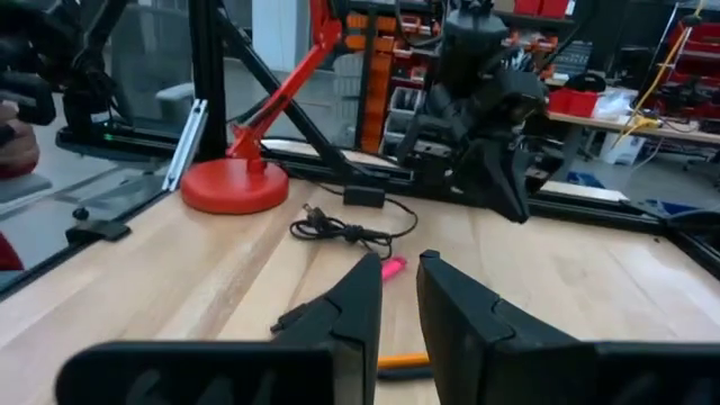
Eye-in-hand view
Distance of the surface at column 415, row 227 from the lens? Answer in a sentence. Relative to the camera, the surface at column 415, row 227 sits at a depth of 0.488 metres.
I need the actual distance from the surface at column 151, row 55 to the surface at column 415, row 227, not the on-screen one. Answer in a sentence. The distance from the surface at column 151, row 55 to the surface at column 415, row 227 is 1.983 metres.
Estimate depth: the surface at column 254, row 267. Answer in a sentence. The camera depth at the surface at column 254, row 267 is 0.376 metres.
Pick the nearer of the surface at column 592, row 254 and the surface at column 610, row 180. Answer in a sentence. Weighing the surface at column 592, row 254 against the surface at column 610, row 180 for camera distance, the nearer is the surface at column 592, row 254.
What is the distance between the camera and the surface at column 215, row 107? Answer in a sentence. The camera sees the surface at column 215, row 107 at a depth of 0.568 metres.
Measure the surface at column 145, row 213 to the surface at column 610, row 180, straight line. Answer in a sentence. Measured point to point, the surface at column 145, row 213 and the surface at column 610, row 180 are 3.528 metres apart.
How much farther than the surface at column 145, row 213 is the surface at column 151, row 55 from the camera? Answer in a sentence. Subtracting the depth of the surface at column 145, row 213 from that of the surface at column 151, row 55 gives 1.433 metres.
Between the surface at column 592, row 254 and the surface at column 215, row 107, what's the distance? Answer in a sentence. The 3D distance between the surface at column 592, row 254 and the surface at column 215, row 107 comes to 0.578 metres.
